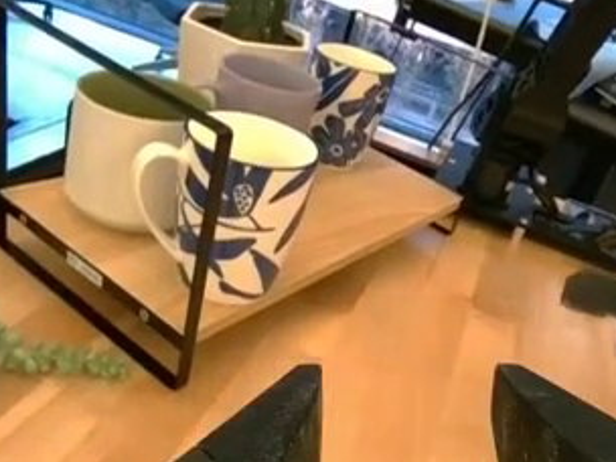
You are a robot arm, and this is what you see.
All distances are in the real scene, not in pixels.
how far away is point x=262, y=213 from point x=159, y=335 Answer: 0.125 meters.
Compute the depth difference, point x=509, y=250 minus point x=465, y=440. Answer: 0.286 meters.
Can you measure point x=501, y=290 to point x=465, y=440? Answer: 0.230 meters.
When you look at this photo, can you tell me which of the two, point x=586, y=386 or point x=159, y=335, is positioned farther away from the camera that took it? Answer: Point x=586, y=386.
